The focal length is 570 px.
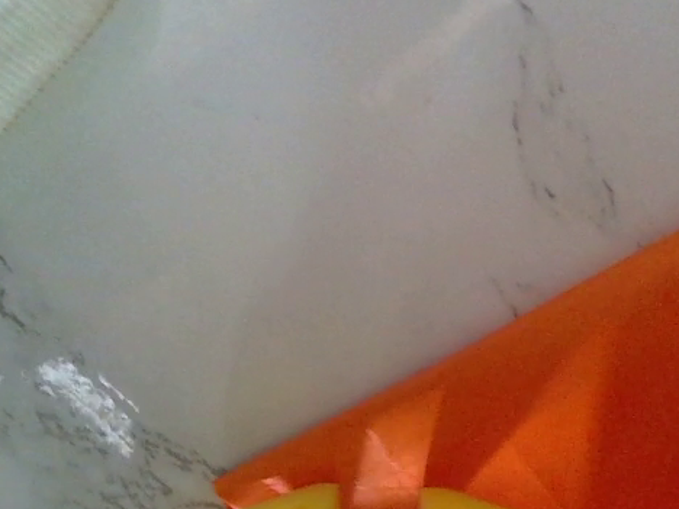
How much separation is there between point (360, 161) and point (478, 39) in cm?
2.4

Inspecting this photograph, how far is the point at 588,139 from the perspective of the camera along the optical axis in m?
0.087

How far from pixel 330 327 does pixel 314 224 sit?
1.6 cm

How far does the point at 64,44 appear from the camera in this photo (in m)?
0.081

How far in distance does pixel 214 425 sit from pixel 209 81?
0.051 meters

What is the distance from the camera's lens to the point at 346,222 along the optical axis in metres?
0.086

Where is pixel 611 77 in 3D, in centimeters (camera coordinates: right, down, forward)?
(4.1, -2.7, 8.6)

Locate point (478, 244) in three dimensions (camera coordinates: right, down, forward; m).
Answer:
(0.021, -0.002, 0.087)

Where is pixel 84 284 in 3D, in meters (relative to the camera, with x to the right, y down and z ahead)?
(-0.037, 0.005, 0.085)

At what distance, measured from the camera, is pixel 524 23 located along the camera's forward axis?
0.084 m

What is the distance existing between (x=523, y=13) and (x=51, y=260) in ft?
0.252

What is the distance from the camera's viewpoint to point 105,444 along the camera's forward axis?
8.8cm

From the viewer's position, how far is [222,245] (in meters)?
0.085

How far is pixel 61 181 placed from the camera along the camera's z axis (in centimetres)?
8.3

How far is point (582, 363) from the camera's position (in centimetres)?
8.8

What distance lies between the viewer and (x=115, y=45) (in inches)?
3.19

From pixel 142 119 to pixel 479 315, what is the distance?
5.7 centimetres

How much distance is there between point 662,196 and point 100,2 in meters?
0.087
